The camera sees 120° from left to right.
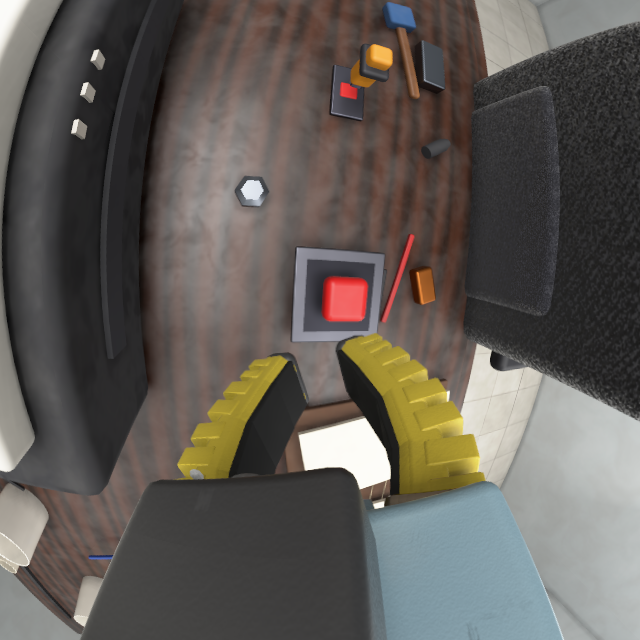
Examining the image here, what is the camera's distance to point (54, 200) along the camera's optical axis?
13.2 centimetres

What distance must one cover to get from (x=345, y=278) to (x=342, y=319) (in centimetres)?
5.1

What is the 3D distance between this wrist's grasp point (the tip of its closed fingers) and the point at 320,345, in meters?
0.298

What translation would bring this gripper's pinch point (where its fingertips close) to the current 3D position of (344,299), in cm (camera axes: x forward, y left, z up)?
(22.8, -2.9, 5.1)

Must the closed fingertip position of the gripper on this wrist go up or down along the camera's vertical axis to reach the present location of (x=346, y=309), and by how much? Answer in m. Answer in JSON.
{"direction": "up", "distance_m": 0.039}

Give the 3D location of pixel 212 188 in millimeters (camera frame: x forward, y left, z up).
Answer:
(346, 136, 167)

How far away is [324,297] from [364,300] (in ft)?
0.166

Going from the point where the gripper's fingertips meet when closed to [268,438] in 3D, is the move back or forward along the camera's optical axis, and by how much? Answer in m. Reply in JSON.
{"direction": "back", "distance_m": 0.033}

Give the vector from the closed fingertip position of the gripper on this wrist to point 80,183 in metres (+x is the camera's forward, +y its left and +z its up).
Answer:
(0.017, 0.174, 0.125)

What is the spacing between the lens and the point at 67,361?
16.1cm

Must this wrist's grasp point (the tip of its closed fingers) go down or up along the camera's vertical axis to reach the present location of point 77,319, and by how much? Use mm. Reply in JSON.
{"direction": "up", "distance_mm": 26}

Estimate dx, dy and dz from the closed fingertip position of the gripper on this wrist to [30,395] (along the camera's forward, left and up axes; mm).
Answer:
(4, 209, -28)

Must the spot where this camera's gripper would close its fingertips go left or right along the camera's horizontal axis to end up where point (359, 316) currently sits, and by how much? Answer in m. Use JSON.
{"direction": "right", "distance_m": 0.049}

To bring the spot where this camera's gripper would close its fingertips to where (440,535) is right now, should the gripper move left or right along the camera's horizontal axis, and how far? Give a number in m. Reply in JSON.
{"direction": "right", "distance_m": 0.018}

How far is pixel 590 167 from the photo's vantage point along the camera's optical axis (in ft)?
0.780

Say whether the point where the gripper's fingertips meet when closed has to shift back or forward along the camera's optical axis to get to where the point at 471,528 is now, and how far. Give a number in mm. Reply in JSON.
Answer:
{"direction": "back", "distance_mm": 104}

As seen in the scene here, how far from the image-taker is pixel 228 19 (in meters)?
0.278

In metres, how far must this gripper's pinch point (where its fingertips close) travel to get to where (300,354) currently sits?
0.295

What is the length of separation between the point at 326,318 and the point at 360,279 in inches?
2.53

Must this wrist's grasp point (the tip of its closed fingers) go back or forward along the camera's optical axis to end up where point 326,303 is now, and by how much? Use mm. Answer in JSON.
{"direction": "forward", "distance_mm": 228}
